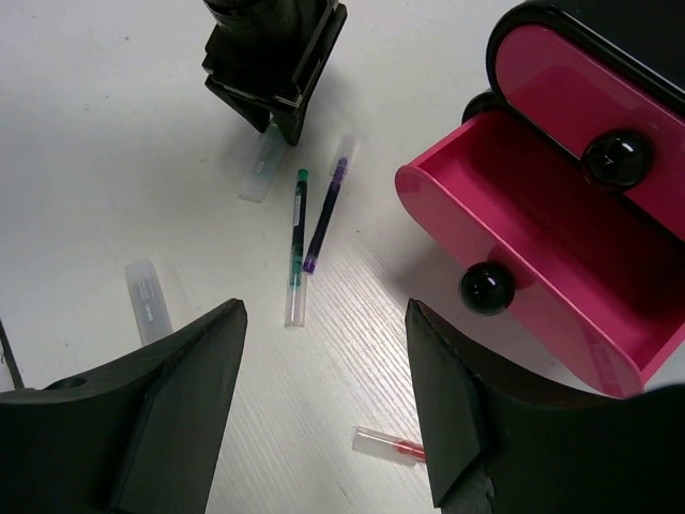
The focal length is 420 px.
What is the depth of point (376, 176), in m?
0.381
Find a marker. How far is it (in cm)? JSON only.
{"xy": [346, 149], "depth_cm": 39.3}
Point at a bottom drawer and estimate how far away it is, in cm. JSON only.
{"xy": [597, 272], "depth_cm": 26.2}
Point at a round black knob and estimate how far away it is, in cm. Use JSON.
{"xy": [488, 284], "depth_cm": 22.9}
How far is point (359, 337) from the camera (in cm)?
32.0
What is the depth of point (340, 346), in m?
0.317
